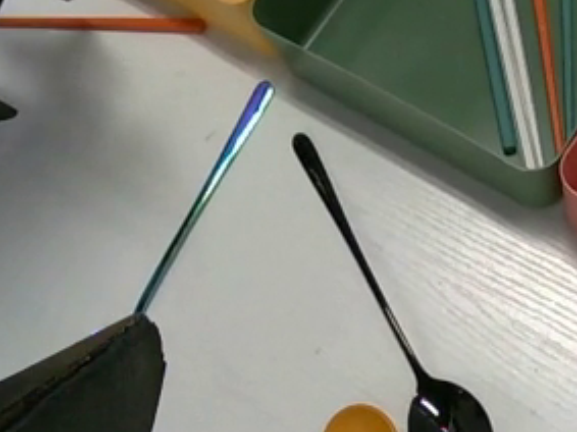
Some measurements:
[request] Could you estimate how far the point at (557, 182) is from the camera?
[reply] It's 36.6 centimeters away.
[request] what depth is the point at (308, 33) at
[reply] It's about 47.1 centimeters away.
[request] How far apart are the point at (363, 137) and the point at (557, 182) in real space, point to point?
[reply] I get 11.8 centimeters.
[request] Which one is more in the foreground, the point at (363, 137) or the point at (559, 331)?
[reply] Should be the point at (559, 331).
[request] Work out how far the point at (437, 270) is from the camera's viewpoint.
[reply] Roughly 40.4 centimeters from the viewpoint.
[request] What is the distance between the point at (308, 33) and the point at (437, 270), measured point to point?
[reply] Straight line: 16.2 centimeters.
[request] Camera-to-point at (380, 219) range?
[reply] Its depth is about 42.4 centimeters.
